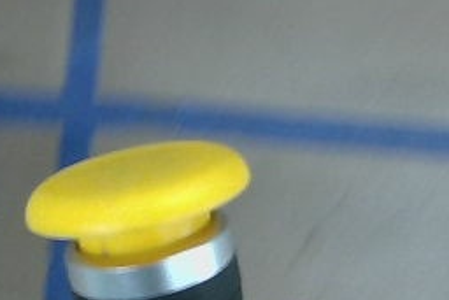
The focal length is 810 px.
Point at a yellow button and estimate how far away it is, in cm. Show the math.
Pixel: (137, 202)
Edge pixels: (29, 228), (247, 181)
Size in pixels = sqrt((247 - 29)^2 + (228 - 181)^2) = 223 px
Actual size: about 4.0 cm
Distance from the camera = focal length * actual size / size in pixels = 810 * 4.0 / 223 = 14.5 cm
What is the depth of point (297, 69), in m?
0.264
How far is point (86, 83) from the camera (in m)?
0.257
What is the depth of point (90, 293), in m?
0.141
